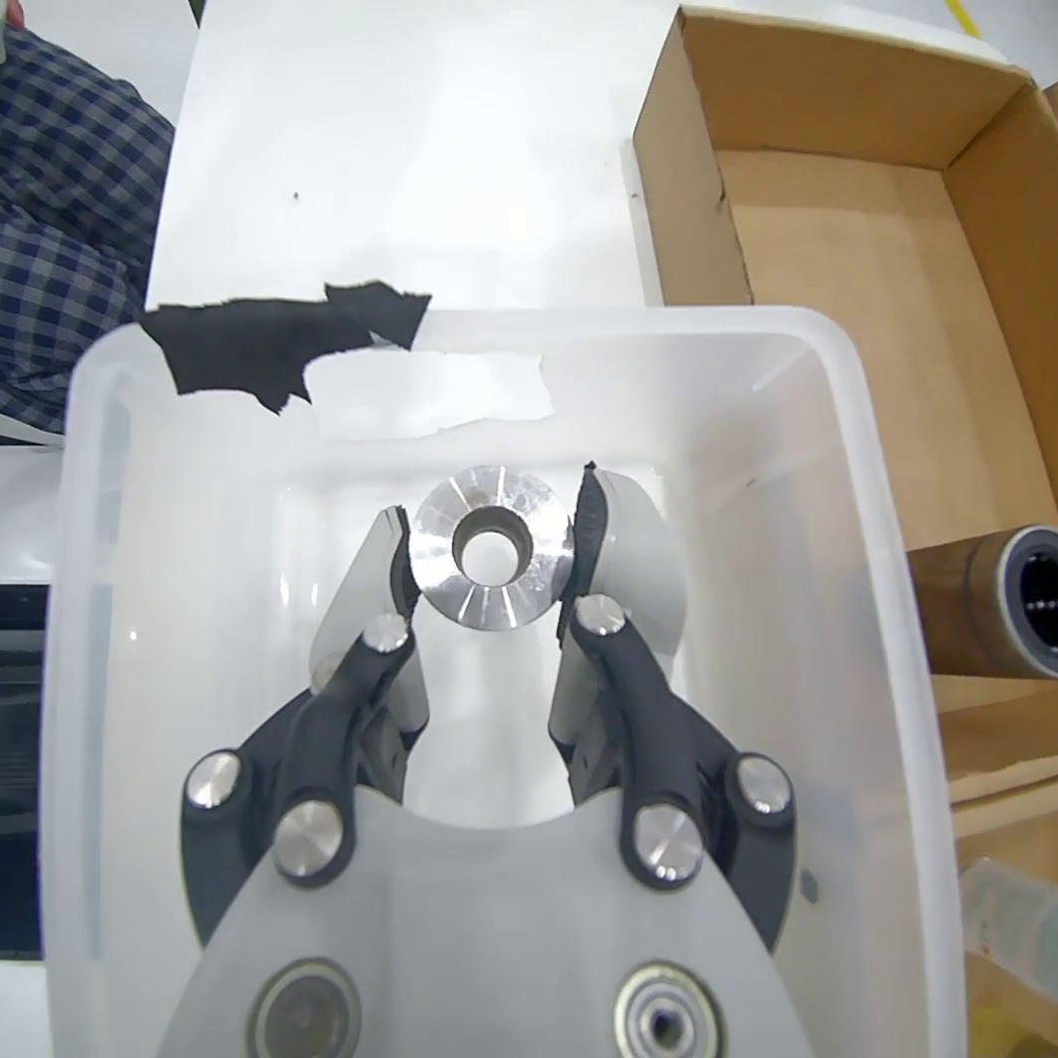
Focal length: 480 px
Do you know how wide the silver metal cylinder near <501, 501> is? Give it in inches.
1.5 in.

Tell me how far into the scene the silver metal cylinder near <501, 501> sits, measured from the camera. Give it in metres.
0.116 m.

